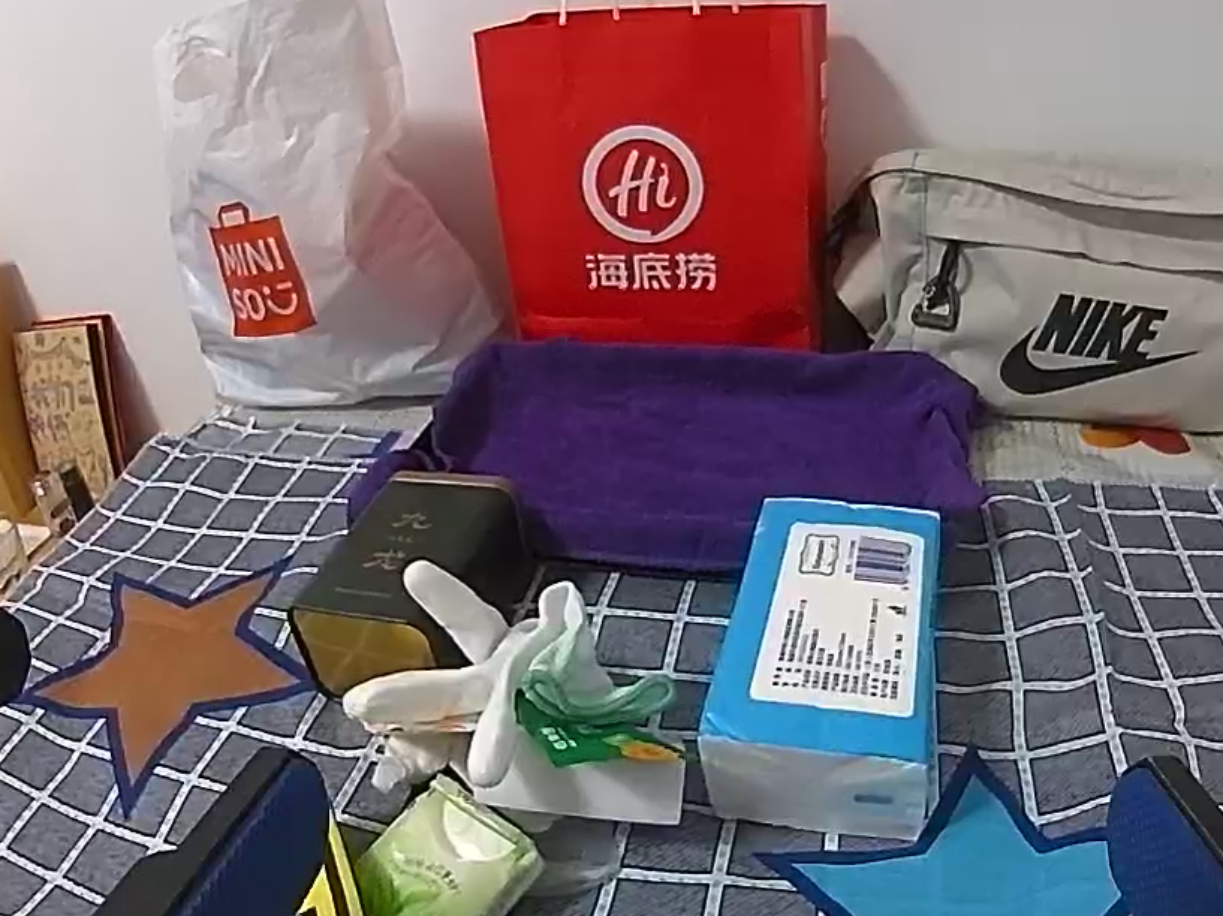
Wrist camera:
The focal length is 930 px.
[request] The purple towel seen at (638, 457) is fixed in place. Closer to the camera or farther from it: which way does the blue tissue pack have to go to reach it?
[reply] Farther.
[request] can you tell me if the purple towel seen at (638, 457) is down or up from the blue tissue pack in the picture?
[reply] Up.
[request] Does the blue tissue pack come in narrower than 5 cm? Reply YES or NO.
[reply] NO.
